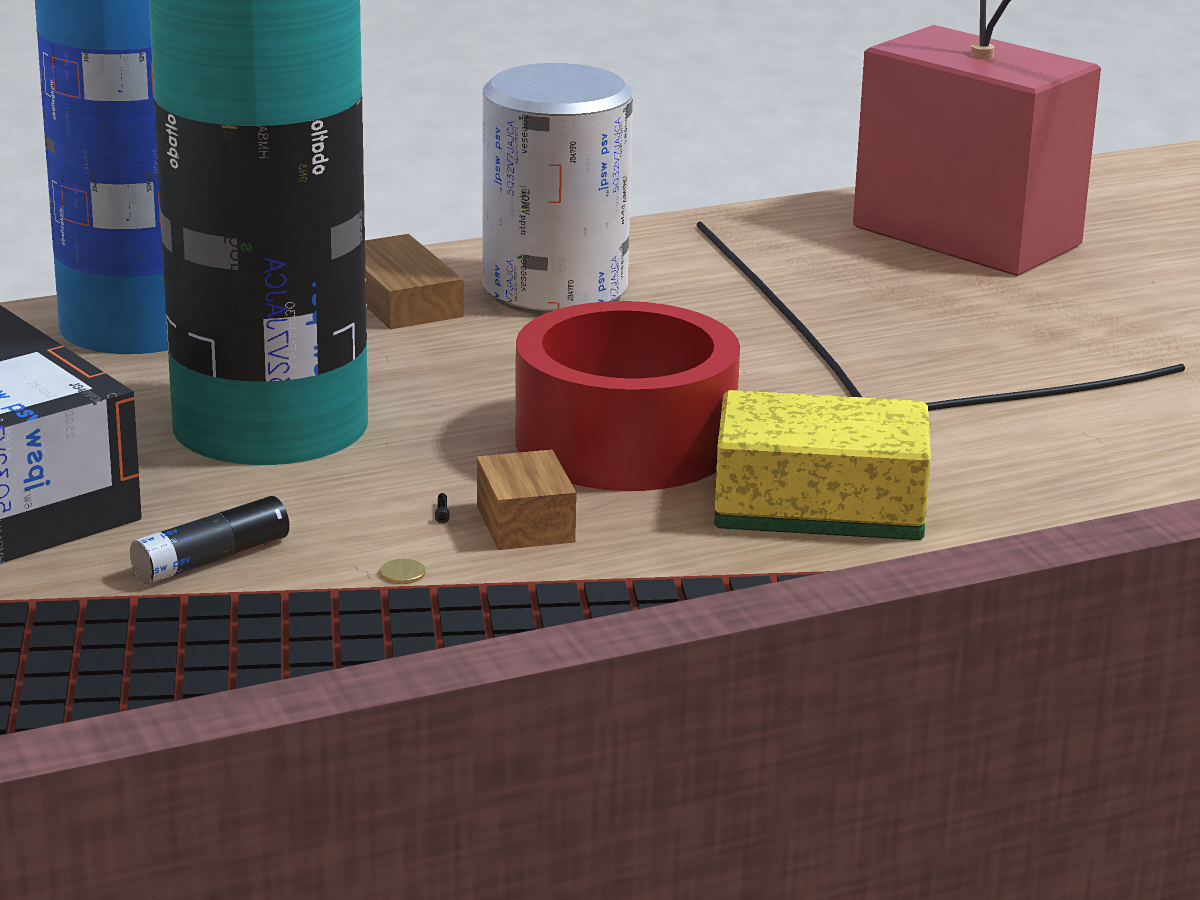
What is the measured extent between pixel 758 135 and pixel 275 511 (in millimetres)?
2474

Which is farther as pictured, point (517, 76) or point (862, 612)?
point (517, 76)

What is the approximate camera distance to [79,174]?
120.7 cm

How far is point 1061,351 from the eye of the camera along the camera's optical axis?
1.269 metres

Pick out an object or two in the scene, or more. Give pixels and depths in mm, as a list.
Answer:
- can (556,186): 1263 mm
- coin (402,571): 1046 mm

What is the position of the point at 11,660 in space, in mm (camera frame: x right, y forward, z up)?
(-214, 946, -77)

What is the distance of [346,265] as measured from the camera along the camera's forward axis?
3.671ft

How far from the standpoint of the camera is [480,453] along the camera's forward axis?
1151mm

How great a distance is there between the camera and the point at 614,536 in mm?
1082

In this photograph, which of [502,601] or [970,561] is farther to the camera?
[502,601]

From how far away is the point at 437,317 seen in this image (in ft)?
4.217

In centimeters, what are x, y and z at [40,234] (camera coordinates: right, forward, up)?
(-66.4, 308.4, 25.6)

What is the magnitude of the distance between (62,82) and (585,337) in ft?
0.877

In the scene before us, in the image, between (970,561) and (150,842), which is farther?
(970,561)

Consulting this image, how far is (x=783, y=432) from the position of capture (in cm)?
108.4

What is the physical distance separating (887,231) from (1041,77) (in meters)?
0.124

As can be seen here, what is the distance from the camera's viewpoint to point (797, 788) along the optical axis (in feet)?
2.248

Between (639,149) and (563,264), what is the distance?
2.150 m
